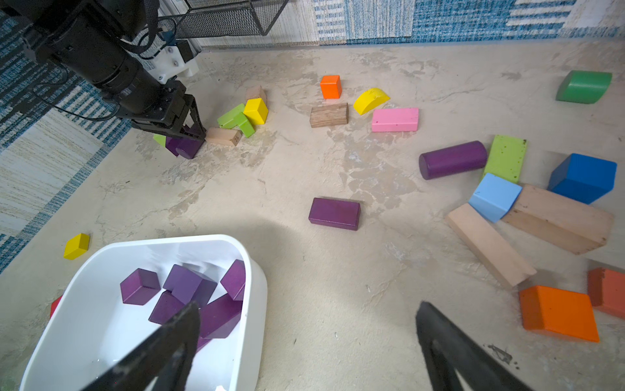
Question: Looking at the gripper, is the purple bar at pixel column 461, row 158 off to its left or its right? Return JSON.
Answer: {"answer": "right"}

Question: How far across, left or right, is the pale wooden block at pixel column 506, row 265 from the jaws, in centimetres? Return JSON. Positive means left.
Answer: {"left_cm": -17}

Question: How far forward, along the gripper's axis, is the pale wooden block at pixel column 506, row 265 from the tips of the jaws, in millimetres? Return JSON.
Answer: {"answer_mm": 87}

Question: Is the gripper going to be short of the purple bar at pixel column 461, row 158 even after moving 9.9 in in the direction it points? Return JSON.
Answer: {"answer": false}

